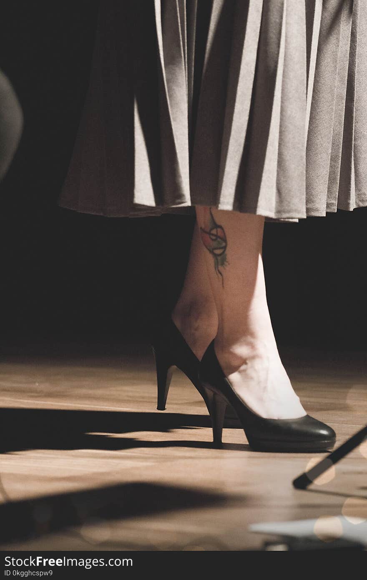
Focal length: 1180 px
Q1. Length of the black high heel shoe at (255, 423) (longest side), in meters? Round it.
A1. 0.2

